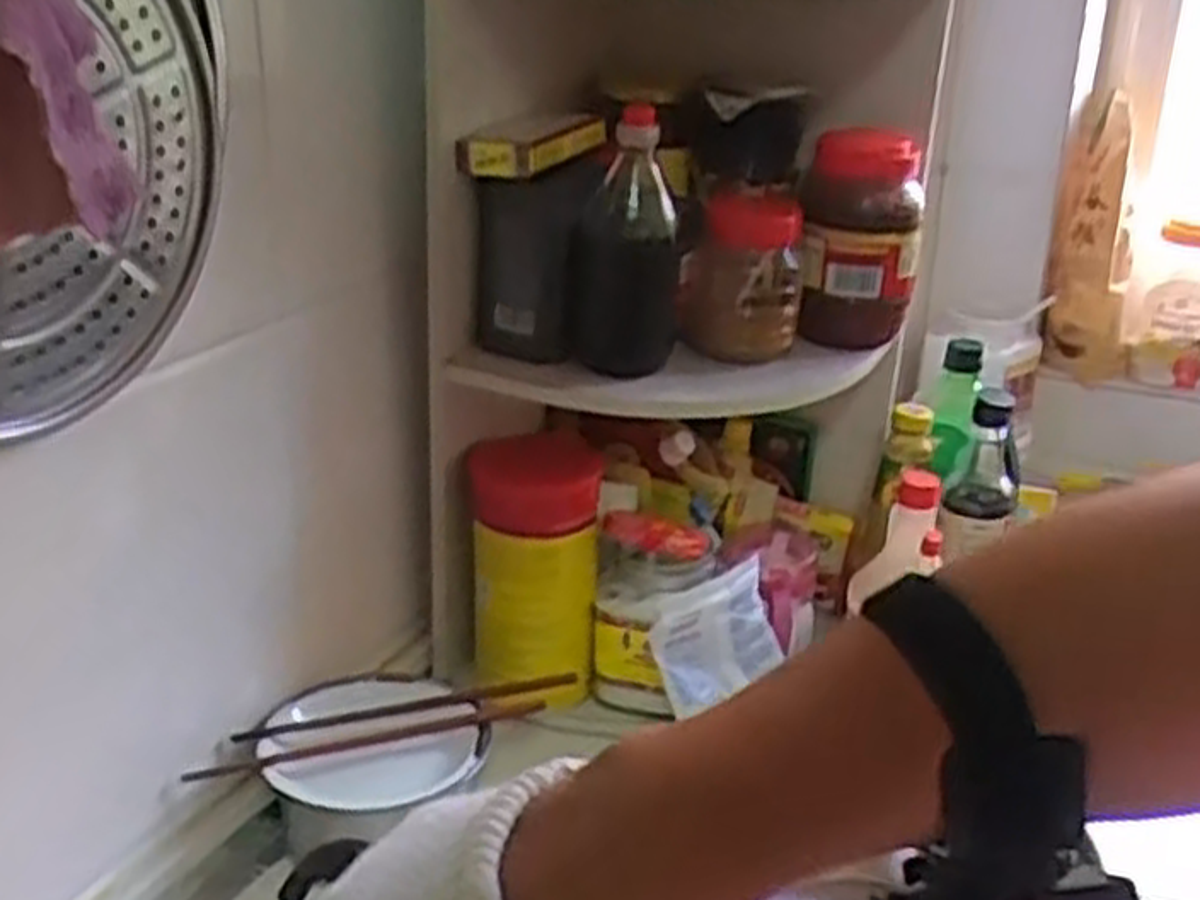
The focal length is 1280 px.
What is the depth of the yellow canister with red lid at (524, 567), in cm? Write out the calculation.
Edges: (554, 429), (554, 707)
Physical span ≈ 22.2 cm
Span in the image = 707 - 429 = 278 px
Depth = focal length * physical span / span in the image = 1280 * 22.2 / 278 = 102.2 cm
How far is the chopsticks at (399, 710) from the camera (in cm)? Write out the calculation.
Edges: (179, 777), (541, 700)
Physical span ≈ 25.6 cm
Span in the image = sqrt((541 - 179)^2 + (777 - 700)^2) = 370 px
Depth = focal length * physical span / span in the image = 1280 * 25.6 / 370 = 88.6 cm
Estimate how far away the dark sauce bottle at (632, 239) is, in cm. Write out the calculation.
Edges: (634, 101), (622, 378)
Physical span ≈ 19.5 cm
Span in the image = sqrt((634 - 622)^2 + (378 - 101)^2) = 277 px
Depth = focal length * physical span / span in the image = 1280 * 19.5 / 277 = 90.1 cm
